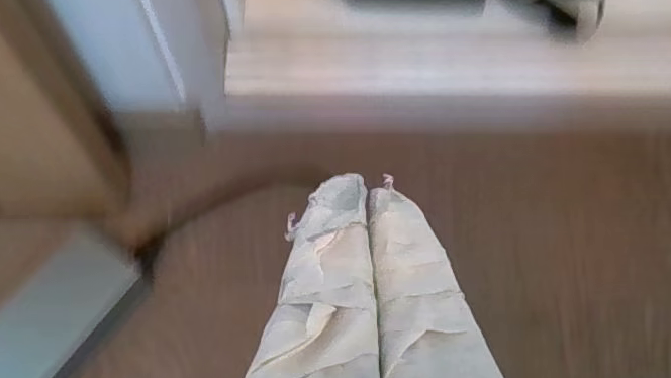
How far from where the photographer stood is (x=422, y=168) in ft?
2.738

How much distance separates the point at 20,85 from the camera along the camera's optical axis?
1.864ft

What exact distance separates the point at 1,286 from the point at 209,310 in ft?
0.859

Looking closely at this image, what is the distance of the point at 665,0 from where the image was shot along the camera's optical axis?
0.851 metres

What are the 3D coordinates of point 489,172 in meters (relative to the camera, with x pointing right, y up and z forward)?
(0.189, 0.020, 0.829)

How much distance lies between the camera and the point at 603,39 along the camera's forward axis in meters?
0.829

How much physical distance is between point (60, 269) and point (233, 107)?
0.290 m

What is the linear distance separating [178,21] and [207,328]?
1.111 feet

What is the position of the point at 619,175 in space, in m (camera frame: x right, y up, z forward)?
(0.345, 0.015, 0.824)

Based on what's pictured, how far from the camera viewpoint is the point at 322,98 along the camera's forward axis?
823 mm

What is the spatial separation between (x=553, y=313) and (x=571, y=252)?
8.0 cm

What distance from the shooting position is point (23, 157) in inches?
26.63

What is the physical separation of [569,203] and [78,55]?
0.592 m

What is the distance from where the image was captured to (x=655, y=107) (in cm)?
82.3

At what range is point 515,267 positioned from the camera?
773 mm

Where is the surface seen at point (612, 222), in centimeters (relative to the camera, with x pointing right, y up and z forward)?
(32.7, -4.1, 79.6)

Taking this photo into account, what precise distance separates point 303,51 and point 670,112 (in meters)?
0.455

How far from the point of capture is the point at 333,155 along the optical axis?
0.846 m
